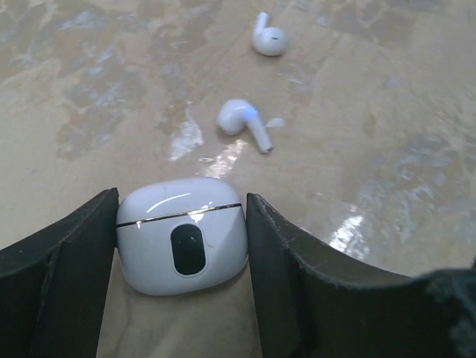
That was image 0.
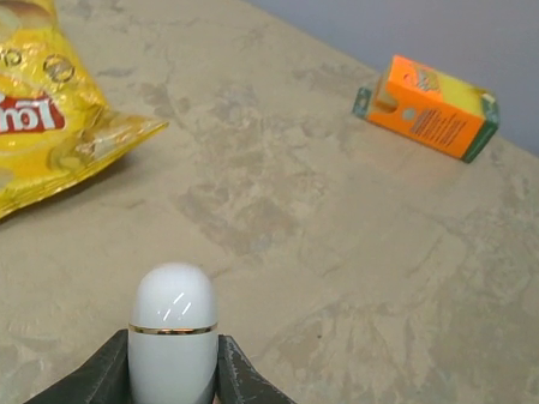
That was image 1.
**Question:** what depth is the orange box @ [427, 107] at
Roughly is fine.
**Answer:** 45 cm.

